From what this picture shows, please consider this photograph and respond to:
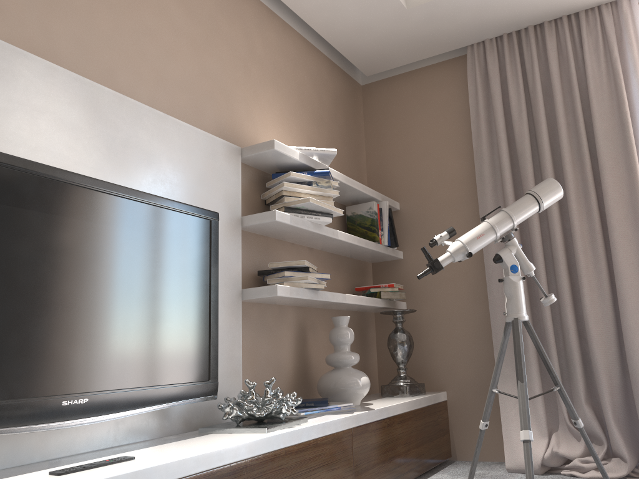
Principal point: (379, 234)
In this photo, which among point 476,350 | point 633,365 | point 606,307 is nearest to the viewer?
point 633,365

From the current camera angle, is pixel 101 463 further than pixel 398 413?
No

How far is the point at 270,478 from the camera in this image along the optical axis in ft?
5.79

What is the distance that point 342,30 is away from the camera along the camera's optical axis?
3239 mm

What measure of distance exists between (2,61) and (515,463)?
2.70 m

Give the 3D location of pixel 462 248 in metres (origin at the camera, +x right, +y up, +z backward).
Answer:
(0.36, -0.06, -2.42)

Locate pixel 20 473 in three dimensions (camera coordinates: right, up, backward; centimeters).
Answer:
(-90, -60, -138)

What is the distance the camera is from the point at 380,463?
2.42 meters

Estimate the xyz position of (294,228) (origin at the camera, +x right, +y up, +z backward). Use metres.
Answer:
(-0.39, 0.03, -2.54)

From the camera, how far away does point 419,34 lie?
3.32 meters

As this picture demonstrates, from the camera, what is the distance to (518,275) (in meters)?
2.47

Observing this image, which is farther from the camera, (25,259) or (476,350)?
(476,350)

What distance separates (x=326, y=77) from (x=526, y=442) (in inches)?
94.8

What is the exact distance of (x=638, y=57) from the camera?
2.98 m

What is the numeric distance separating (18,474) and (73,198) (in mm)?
737

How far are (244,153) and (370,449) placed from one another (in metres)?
1.43

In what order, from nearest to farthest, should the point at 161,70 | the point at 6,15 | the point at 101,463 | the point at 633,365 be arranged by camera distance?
the point at 101,463 < the point at 6,15 < the point at 161,70 < the point at 633,365

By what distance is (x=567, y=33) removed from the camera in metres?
3.17

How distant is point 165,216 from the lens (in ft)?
6.17

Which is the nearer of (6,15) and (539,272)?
(6,15)

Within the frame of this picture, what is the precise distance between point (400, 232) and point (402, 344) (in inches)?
31.1

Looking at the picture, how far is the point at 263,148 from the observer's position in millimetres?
2469

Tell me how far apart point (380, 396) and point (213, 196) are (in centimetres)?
157
